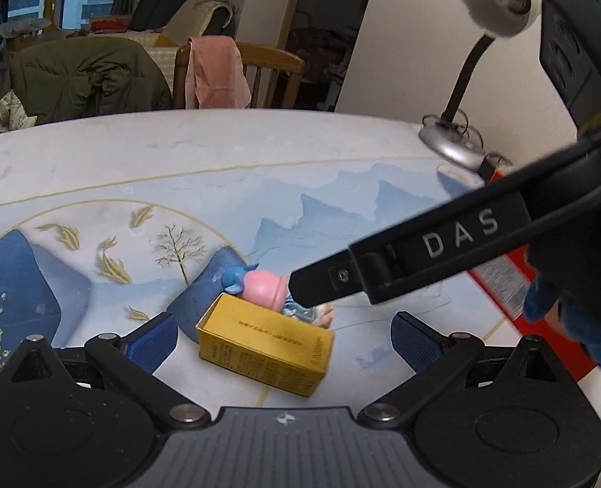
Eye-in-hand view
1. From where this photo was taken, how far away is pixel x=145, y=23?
Approximately 260.9 cm.
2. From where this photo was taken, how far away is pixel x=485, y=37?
Approximately 50.6 cm.
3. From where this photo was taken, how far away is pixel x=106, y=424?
Approximately 4.9 cm.
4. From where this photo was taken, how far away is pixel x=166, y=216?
Approximately 27.6 cm.
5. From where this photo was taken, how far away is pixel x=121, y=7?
Approximately 305.6 cm.
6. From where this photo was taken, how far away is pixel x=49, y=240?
Approximately 21.5 cm.
